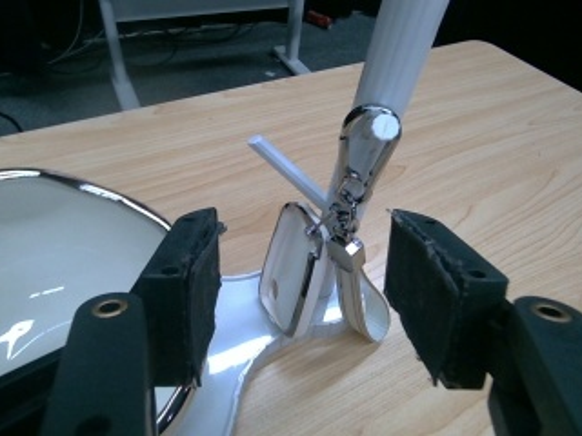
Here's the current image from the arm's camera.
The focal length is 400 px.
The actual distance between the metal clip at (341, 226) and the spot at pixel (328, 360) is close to 95 millimetres.
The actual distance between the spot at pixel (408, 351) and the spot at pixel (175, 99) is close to 1451 millimetres.
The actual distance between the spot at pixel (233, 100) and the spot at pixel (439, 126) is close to 208 millimetres.
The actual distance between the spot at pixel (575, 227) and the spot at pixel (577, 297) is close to 73 millimetres.
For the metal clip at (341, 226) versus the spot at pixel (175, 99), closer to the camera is the metal clip at (341, 226).
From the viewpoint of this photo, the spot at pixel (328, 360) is 229 millimetres away.
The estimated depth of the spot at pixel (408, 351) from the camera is 239 millimetres.
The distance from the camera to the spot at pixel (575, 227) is 329 millimetres.
